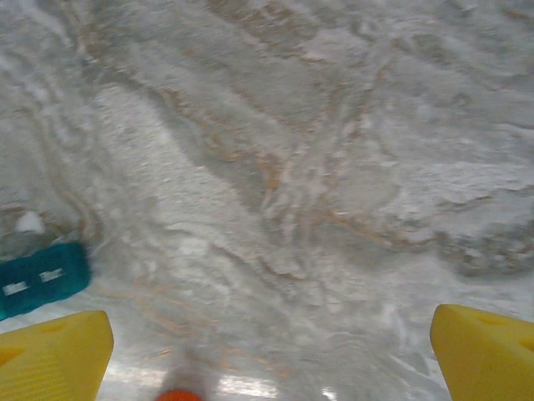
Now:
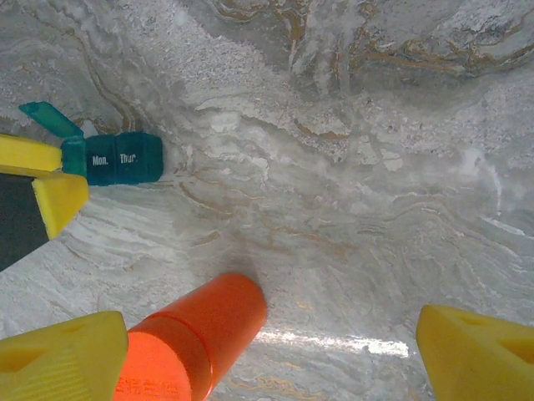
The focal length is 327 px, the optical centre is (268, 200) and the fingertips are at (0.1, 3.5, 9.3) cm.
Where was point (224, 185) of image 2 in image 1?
[185, 306]
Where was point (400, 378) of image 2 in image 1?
out of view
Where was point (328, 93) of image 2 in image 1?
[291, 241]
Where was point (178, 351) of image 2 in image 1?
out of view
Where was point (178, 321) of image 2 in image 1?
out of view
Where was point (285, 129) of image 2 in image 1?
[250, 264]
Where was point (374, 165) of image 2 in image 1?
[319, 306]
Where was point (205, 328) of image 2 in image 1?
out of view
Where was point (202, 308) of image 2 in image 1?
out of view
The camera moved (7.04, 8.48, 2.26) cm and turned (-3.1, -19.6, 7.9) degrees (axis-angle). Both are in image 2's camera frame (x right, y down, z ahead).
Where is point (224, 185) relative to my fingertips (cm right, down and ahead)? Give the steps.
In image 1: (185, 306)
Lens distortion: small
Without the rotation = (185, 306) rotated by (3.1, 19.6, -7.9) degrees = (312, 287)
Parallax in y = 287 - 185 = 102 px
Pixels from centre = 287 - 200 = 87 px
Depth = (focal length · move down - pixels from centre · move ahead) / parallax = (327 · 8.48 - 87 · 2.26) / 102 = (2772.96 - 196.62) / 102 = 2576.34 / 102 = 25.3 cm
Right of the camera = (x - centre x) · depth / focal length = (224 - 268) · 25.3 / 327 = -3.4 cm
Down from the camera = (y - centre y) · depth / focal length = (185 - 200) · 25.3 / 327 = -1.2 cm
Offset = (right, down, depth) - fingertips = (-3.4, -1.2, 25.3) - (0.1, 3.5, 9.3) = (-3.5, -4.7, 16.0) cm
Between the fingers? no
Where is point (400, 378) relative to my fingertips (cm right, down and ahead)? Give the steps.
In image 1: out of view, so can't triangulate
Depth ≈ 21.9 cm
Right of the camera ≈ 9.0 cm
Down from the camera ≈ 12.0 cm
Offset = (right, down, depth) - fingertips = (9.0, 12.0, 21.9) - (0.1, 3.5, 9.3) = (8.9, 8.5, 12.6) cm
Between the fingers? no
